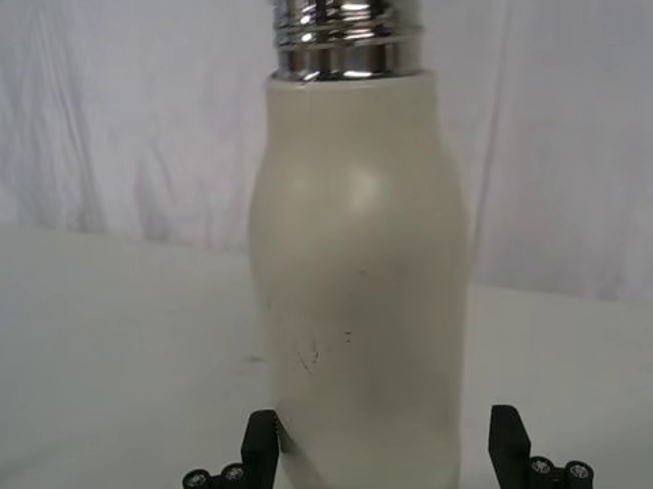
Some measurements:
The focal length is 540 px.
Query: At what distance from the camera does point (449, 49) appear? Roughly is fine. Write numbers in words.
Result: Forty-six centimetres.
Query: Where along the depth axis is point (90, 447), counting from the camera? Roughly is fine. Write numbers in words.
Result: Thirty-two centimetres.
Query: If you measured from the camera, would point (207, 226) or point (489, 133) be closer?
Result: Point (489, 133).
